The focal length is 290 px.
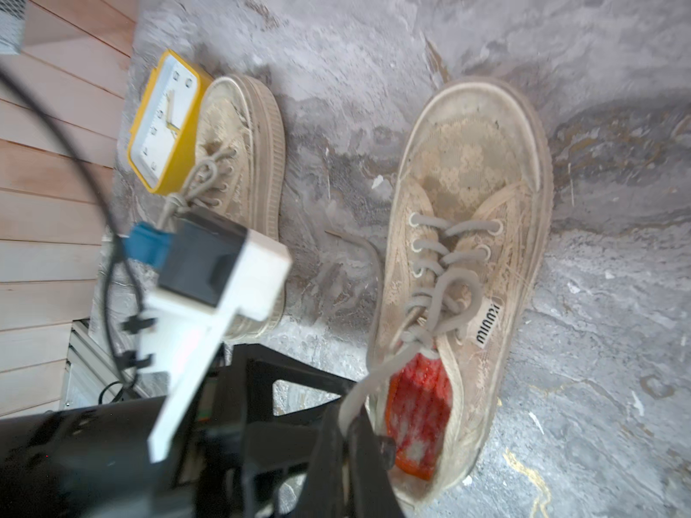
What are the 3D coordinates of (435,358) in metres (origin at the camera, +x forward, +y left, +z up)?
(0.153, -0.047, -0.049)

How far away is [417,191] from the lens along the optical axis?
0.188 m

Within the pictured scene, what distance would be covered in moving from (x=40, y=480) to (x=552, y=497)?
268 millimetres

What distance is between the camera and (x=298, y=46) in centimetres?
30.0

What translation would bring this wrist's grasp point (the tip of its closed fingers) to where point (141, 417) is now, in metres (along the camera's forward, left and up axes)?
(0.027, 0.087, -0.013)

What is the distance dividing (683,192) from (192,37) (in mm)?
521

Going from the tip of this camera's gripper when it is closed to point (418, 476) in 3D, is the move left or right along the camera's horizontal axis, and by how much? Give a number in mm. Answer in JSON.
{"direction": "right", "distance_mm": 38}

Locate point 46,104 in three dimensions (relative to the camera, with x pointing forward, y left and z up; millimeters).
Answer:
(427, 441, 213)

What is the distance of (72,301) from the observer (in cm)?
52.6

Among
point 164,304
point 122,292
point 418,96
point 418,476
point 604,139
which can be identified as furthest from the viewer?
point 122,292

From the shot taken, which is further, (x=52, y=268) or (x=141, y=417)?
(x=52, y=268)

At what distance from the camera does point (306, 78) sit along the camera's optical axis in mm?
294

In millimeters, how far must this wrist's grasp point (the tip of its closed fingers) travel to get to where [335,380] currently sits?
95

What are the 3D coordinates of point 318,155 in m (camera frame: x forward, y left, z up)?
(0.286, 0.026, 0.096)

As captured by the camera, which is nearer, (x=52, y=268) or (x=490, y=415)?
(x=490, y=415)

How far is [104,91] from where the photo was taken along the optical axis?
18.67 inches

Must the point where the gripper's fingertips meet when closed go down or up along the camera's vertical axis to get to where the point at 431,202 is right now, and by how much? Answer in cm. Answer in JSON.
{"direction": "up", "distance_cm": 8.3}

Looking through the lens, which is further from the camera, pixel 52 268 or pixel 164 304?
pixel 52 268

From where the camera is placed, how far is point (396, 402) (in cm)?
16.4

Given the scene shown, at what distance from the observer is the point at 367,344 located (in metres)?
0.257

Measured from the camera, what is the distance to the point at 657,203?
0.168 metres

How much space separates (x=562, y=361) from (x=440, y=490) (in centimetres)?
11.1

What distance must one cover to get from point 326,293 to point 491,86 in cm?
19.6

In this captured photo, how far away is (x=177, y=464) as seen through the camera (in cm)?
11.5

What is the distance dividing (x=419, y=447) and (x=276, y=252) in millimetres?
128

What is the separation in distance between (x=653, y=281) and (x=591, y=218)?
0.150 feet

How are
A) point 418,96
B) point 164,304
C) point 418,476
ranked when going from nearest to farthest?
1. point 164,304
2. point 418,476
3. point 418,96
